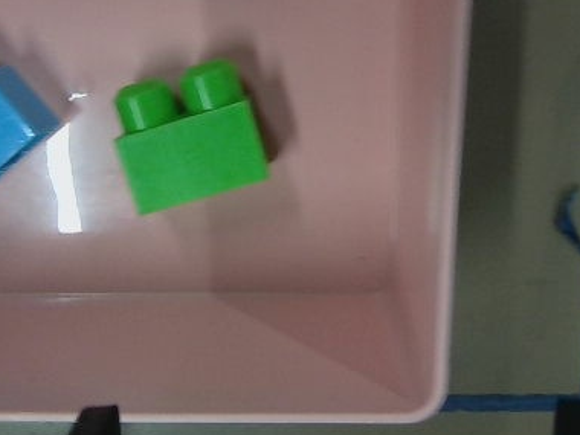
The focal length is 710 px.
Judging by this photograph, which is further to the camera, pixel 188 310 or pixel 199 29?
pixel 188 310

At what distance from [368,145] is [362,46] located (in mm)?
50

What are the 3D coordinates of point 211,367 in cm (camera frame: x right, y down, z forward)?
(-3.5, 6.7, 32.3)

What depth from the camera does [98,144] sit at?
364mm

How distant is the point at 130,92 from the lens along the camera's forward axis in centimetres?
32.0

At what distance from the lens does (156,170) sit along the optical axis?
0.33 meters

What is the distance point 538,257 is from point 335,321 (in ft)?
0.39

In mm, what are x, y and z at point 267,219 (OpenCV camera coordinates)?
(-12, 1, 373)

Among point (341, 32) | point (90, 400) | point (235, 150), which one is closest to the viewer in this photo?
point (90, 400)

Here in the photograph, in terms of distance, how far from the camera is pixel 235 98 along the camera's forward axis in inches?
12.71

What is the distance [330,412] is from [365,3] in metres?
0.19

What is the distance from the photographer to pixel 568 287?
38.8 cm

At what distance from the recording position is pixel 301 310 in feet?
1.20

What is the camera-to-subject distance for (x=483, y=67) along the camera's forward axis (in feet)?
1.16

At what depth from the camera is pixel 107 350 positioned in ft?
1.12

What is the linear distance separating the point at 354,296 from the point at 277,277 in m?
0.04

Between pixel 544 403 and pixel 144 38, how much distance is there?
0.29 meters

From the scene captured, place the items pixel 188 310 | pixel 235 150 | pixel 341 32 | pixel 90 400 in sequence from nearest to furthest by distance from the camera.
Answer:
pixel 90 400 → pixel 235 150 → pixel 341 32 → pixel 188 310

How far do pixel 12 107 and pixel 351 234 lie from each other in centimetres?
17.6

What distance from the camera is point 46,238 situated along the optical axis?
14.95 inches

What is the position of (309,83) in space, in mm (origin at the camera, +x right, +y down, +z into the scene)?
(10, -68, 354)

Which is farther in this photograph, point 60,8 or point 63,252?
point 63,252

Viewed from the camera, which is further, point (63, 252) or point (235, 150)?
point (63, 252)
